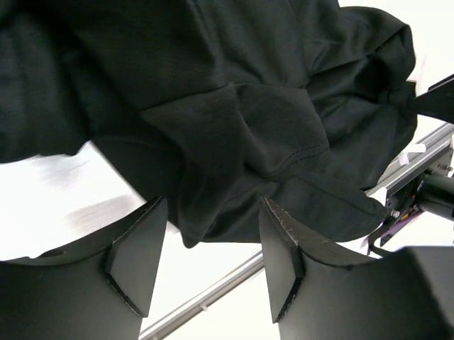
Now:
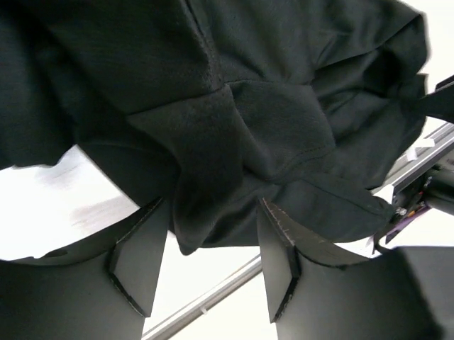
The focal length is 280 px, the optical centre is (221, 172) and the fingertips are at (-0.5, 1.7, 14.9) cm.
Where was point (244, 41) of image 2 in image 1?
[245, 47]
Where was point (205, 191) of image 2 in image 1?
[207, 186]
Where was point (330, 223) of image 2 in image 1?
[326, 222]
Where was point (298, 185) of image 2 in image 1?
[294, 183]
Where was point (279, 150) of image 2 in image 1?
[277, 148]
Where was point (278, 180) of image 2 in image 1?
[276, 178]
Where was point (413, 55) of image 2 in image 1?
[401, 63]
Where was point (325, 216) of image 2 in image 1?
[320, 214]
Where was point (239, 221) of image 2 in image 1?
[239, 217]
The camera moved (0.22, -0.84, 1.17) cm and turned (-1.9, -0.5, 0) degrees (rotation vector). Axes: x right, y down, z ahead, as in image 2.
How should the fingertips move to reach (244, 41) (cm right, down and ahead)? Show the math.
Match in image 1: (245, 47)
Lens distortion: small
Corrected for the turn = (245, 47) rotated by (1.9, 0.5, 0) degrees = (248, 36)
Shift in y = 36 - 41 = -5 px, too small to triangulate
Estimated depth: about 15.4 cm
Right of the camera = (x - centre x) * depth / focal length = (244 - 221) * 15.4 / 280 = 1.3 cm
Down from the camera = (y - centre y) * depth / focal length = (41 - 172) * 15.4 / 280 = -7.2 cm
Offset = (right, down, depth) - fingertips = (1.3, -7.2, 15.4) - (-0.5, 1.7, 14.9) = (1.8, -8.9, 0.5) cm
If I closed now, would that point be between the fingertips? no
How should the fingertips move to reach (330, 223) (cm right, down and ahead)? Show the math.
Match in image 1: (326, 222)
Lens distortion: small
Corrected for the turn = (326, 222) rotated by (1.9, 0.5, 0) degrees = (328, 213)
Shift in y = 213 - 223 = -10 px
Pixels from centre = 213 - 172 = 41 px
Depth = (focal length * move down - pixels from centre * move ahead) / shift = (280 * (-0.84) - 41 * 1.17) / (-10) = (-235.2 - 47.97) / (-10) = -283.17 / (-10) = 28.3 cm
Right of the camera = (x - centre x) * depth / focal length = (330 - 221) * 28.3 / 280 = 11.0 cm
Down from the camera = (y - centre y) * depth / focal length = (223 - 172) * 28.3 / 280 = 5.2 cm
Offset = (right, down, depth) - fingertips = (11.0, 5.2, 28.3) - (-0.5, 1.7, 14.9) = (11.5, 3.5, 13.4) cm
If I closed now, would that point be between the fingertips? no
